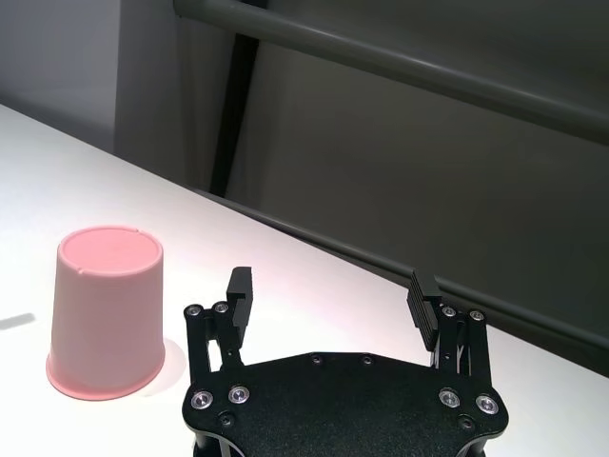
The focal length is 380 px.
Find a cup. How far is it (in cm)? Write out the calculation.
Location: (107, 354)
Opposite edges: (105, 226), (105, 399)
Span in pixels = 399 − 226 = 173 px
True span ≈ 10.1 cm
Depth = focal length × true span ÷ span in pixels = 380 × 10.1 ÷ 173 = 22.2 cm
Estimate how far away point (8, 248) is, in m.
0.31
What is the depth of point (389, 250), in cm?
92.2
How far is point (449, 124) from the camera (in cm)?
78.0
